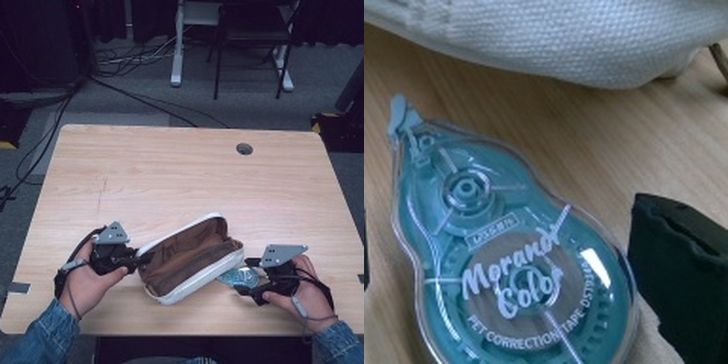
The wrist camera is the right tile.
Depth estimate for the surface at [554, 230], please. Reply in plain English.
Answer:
The camera sees the surface at [554, 230] at a depth of 10.7 centimetres.
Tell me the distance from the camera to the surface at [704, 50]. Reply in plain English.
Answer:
The range from the camera to the surface at [704, 50] is 16.5 centimetres.
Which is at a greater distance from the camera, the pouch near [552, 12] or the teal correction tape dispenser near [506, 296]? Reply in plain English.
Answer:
Of the pouch near [552, 12] and the teal correction tape dispenser near [506, 296], the more distant from the viewpoint is the teal correction tape dispenser.
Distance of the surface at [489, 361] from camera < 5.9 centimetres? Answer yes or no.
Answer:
No
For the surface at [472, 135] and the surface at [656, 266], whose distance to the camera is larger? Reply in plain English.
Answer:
Comparing the surface at [472, 135] with the surface at [656, 266], the object at greater depth is the surface at [472, 135].
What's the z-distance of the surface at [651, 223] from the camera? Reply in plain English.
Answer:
From the lens, the surface at [651, 223] is about 8.8 centimetres away.
